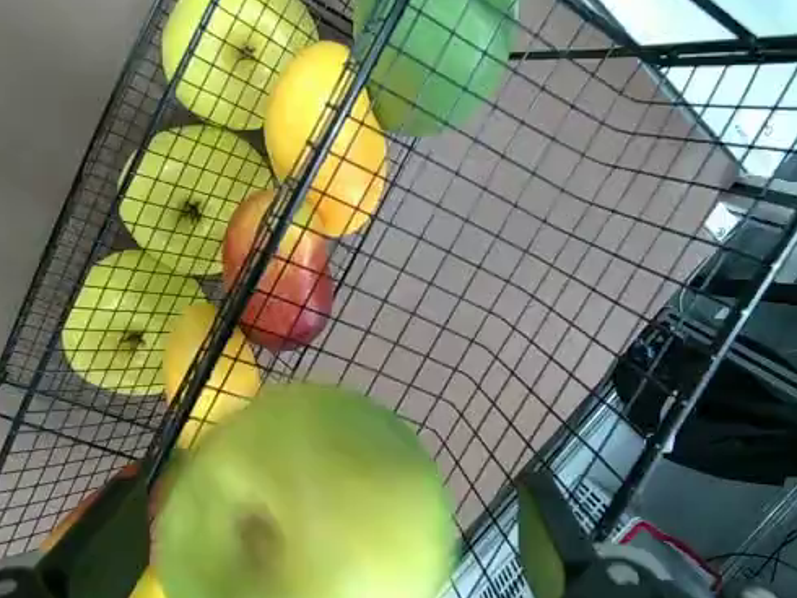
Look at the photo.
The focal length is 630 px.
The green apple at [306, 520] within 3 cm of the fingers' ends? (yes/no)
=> yes
